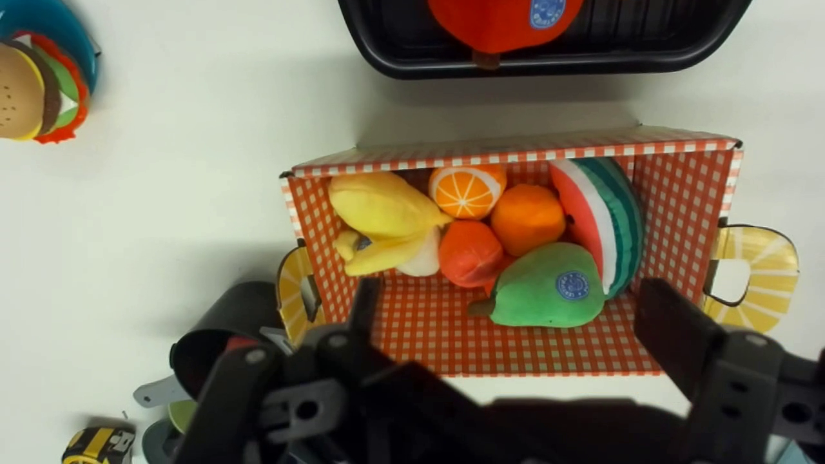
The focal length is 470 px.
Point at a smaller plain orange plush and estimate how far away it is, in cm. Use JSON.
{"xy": [528, 224], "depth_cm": 34.3}
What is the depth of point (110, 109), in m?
0.389
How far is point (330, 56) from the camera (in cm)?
35.1
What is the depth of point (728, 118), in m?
0.343
